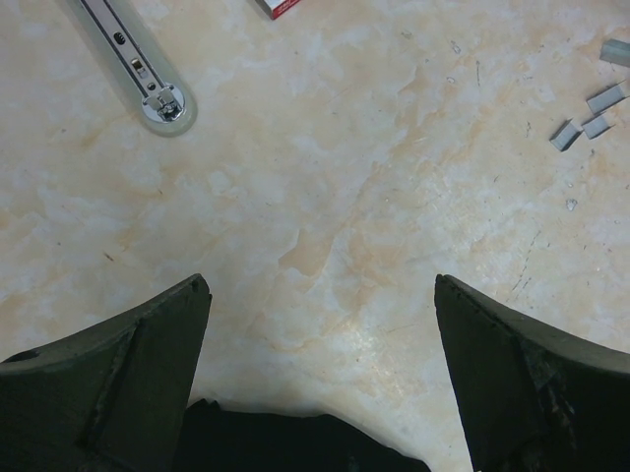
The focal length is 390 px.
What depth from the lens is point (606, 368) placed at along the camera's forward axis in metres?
0.06

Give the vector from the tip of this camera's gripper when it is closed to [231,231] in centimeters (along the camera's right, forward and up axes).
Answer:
(-6.2, 11.7, 2.3)

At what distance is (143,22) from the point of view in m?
0.27

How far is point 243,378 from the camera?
263 millimetres

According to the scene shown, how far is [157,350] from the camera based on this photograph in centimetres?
10.4

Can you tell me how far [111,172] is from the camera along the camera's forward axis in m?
0.26

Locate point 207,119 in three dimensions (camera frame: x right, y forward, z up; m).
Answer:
(-0.079, 0.268, 0.082)

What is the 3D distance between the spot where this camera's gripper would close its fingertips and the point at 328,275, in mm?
121

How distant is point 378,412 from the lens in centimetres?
26.9

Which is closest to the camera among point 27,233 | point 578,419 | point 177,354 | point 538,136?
point 578,419

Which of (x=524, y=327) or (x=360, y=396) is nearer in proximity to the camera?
(x=524, y=327)

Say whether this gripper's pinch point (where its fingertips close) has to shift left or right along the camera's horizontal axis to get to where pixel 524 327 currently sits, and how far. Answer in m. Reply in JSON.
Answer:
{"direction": "right", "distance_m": 0.048}

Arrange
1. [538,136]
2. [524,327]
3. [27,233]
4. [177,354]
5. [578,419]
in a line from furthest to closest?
[538,136], [27,233], [177,354], [524,327], [578,419]

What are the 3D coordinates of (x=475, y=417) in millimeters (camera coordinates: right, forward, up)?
(44, 108, -51)

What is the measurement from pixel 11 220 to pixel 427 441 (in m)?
0.32

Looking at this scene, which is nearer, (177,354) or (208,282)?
(177,354)

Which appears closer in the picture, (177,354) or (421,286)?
(177,354)

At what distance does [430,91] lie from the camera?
28.1 cm

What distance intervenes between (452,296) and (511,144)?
0.671 feet

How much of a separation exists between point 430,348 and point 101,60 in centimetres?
30.6

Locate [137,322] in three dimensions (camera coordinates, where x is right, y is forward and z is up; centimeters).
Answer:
(-4.6, 9.7, -2.2)

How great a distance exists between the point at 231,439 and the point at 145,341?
7.11 inches

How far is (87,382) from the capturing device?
0.07m

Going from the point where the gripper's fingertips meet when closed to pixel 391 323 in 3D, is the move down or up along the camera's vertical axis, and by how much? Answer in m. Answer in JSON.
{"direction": "down", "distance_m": 0.042}

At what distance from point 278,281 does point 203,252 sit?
5.5 cm

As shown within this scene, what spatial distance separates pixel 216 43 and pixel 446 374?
0.941ft

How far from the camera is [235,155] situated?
26.8 centimetres
